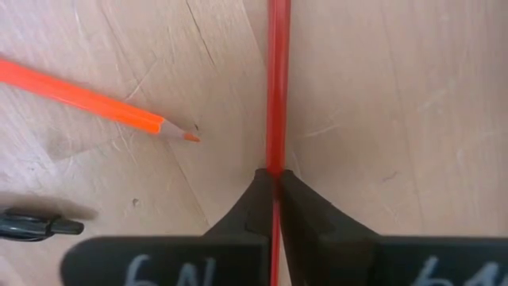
Would the jaws have to travel up or down in the wrist-cam image to be aimed directly at the orange pencil at column 91, row 102?
Answer:
up
Quick one: depth of the red pencil at column 277, row 88? A rough figure will do. Don't use digits.
Answer:
ten centimetres
Is the orange pencil at column 91, row 102 on the left or right of the gripper as seen in the photo?
Answer:
left
In end-effector terms, how much left/right and up/down until the tool tip points at the red pencil at column 277, row 88? A rough figure will do. Don't use digits.
Answer:
left by zero centimetres / up by four centimetres
